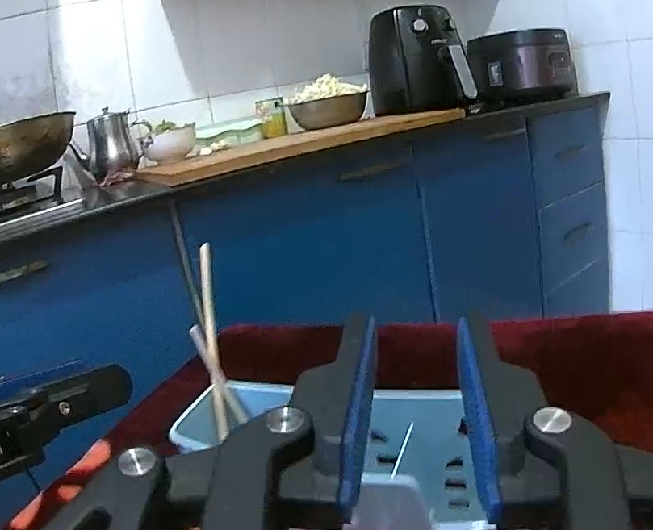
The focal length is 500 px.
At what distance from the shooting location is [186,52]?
1.147m

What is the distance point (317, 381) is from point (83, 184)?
1142 mm

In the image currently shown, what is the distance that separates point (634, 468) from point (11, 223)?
0.745m

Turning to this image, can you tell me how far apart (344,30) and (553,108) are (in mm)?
661

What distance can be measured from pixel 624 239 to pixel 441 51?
845mm

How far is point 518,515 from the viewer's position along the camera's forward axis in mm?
68

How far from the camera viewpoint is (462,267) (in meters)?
1.053

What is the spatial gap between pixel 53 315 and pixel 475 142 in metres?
0.882

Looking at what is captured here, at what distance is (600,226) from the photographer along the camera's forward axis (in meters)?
1.362

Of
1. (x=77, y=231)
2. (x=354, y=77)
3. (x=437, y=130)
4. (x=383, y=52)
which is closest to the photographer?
(x=77, y=231)

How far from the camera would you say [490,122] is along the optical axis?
1.019 metres

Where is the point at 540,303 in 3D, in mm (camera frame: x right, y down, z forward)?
(566, 114, 1238)

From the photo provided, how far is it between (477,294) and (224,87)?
2.686 feet

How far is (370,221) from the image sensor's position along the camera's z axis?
90.4cm

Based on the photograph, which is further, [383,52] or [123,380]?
[383,52]

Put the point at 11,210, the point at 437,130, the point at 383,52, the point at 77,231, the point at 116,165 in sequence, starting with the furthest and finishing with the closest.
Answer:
the point at 383,52, the point at 116,165, the point at 437,130, the point at 11,210, the point at 77,231

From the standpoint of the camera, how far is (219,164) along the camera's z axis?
711 millimetres

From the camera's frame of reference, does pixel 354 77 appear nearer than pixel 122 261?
No

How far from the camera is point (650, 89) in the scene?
1118 mm

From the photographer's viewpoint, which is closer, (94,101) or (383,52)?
(94,101)

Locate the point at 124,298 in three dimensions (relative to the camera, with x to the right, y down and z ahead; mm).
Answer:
(-303, 57, 699)

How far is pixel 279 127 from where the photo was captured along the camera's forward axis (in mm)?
1234

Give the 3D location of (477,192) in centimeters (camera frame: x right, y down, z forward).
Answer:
(32.9, -15.7, 104.1)
